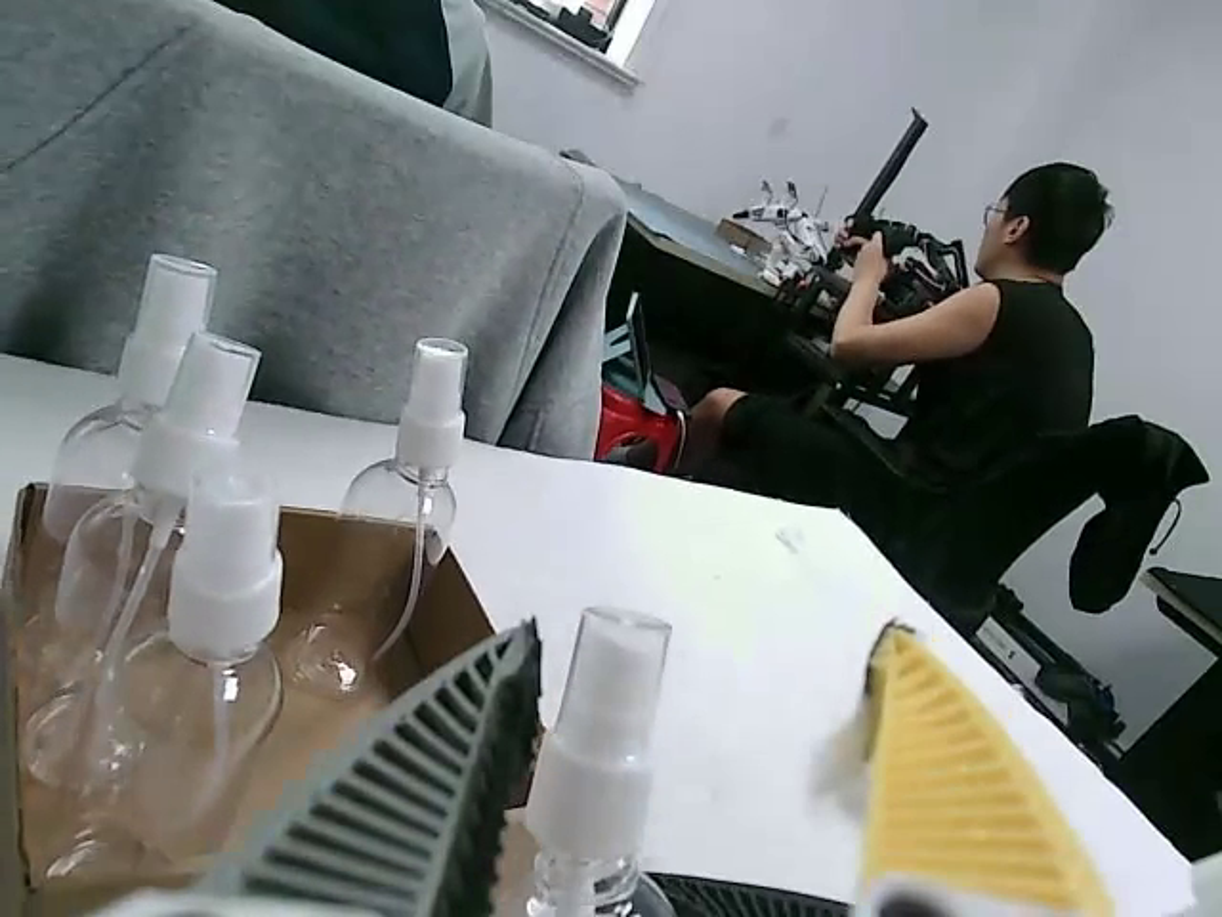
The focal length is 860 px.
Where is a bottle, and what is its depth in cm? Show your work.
Position in the image: (401, 491)
Edges: (343, 501), (449, 540)
Apparent span = √((449 − 343)² + (540 − 501)²) = 113 px
Actual span ≈ 4.0 cm
Distance = focal length × actual span ÷ apparent span = 860 × 4.0 ÷ 113 = 30.4 cm
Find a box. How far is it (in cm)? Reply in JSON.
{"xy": [447, 625], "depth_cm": 34.9}
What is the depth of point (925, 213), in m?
2.175
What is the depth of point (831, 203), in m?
2.073
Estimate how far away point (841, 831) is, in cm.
40.5
